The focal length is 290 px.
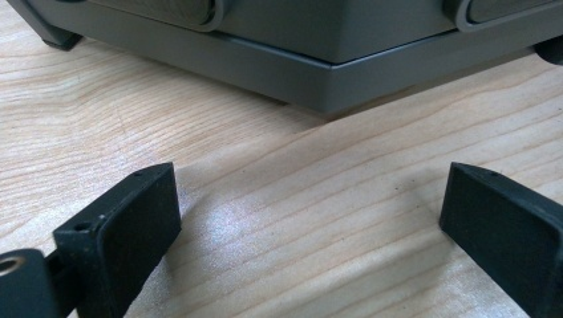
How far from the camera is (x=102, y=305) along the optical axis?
0.060 metres

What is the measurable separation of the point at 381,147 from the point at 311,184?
4.0 cm

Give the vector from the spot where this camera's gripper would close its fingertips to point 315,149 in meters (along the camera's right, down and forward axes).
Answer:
(0.006, -0.012, 0.024)

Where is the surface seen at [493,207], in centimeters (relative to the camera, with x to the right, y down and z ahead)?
(5.6, 1.3, 7.6)

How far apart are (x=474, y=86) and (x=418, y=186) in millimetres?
67

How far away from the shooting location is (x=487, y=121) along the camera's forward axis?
0.144 meters

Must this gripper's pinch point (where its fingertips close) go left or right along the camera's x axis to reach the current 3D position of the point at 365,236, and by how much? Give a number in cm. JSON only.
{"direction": "right", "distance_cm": 2.5}

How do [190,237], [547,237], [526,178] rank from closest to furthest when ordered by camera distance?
1. [547,237]
2. [190,237]
3. [526,178]

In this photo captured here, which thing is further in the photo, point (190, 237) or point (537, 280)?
point (190, 237)

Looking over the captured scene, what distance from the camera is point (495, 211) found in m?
0.076

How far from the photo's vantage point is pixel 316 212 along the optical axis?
12.5cm

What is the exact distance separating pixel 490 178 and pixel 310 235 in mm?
66

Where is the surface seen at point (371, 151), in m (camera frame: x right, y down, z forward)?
(0.043, -0.004, 0.138)

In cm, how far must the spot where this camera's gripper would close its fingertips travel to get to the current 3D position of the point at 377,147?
4.7

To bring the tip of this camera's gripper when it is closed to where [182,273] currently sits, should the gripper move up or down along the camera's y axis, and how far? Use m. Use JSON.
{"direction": "down", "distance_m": 0.033}

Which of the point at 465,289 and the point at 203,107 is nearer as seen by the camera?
the point at 465,289

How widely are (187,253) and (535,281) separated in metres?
0.094

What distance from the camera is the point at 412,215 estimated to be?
12.7 centimetres

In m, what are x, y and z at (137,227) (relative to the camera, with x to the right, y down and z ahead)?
(-0.035, 0.016, 0.069)

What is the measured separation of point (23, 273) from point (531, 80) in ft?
0.707

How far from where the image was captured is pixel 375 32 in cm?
8.9

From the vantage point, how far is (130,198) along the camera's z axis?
0.221 ft

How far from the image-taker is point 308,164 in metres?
0.133

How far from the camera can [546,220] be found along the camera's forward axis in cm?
6.3

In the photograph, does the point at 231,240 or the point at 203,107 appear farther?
the point at 203,107

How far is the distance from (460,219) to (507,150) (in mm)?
75

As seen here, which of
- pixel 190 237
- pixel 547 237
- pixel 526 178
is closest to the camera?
pixel 547 237
